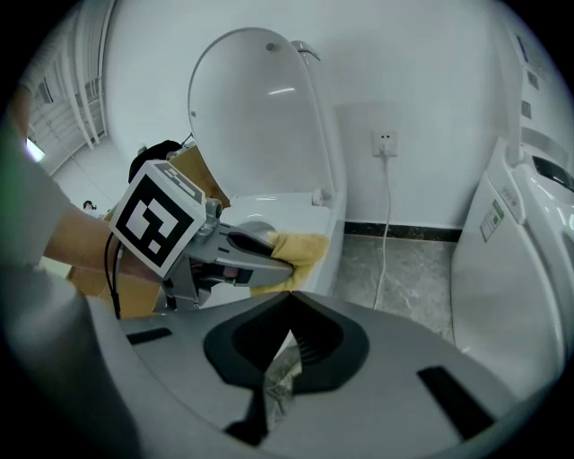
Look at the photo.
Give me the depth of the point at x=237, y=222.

360 mm or so.

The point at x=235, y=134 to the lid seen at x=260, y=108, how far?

That's roughly 92 mm.

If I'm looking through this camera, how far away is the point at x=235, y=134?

Somewhere near 263 mm.

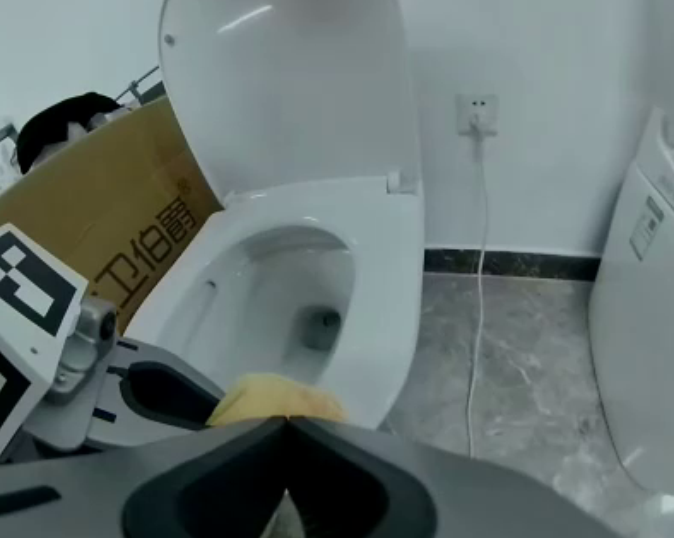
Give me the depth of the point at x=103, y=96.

353 mm or so.

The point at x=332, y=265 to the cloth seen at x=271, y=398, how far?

That's roughly 323 mm.

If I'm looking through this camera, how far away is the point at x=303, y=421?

Somewhere near 93 mm.

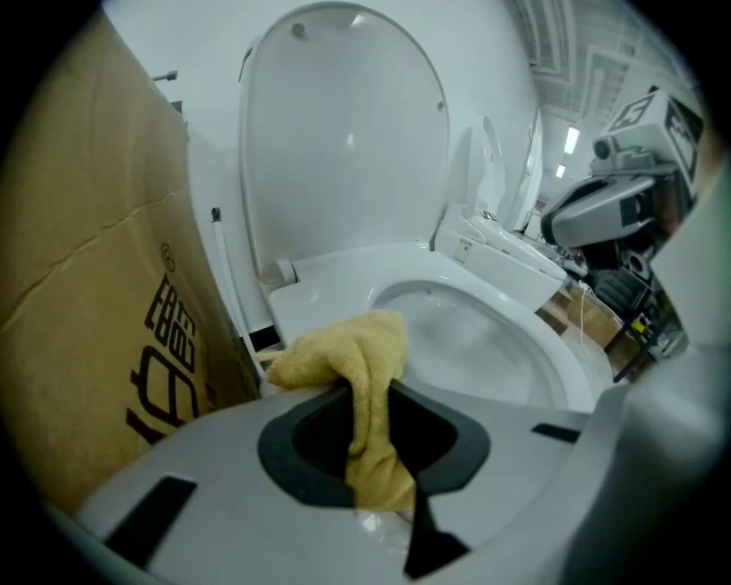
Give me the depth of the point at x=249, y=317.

455 mm or so.

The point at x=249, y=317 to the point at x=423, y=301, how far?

That's roughly 483 mm.

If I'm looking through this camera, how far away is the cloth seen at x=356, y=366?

Somewhere near 94 mm.

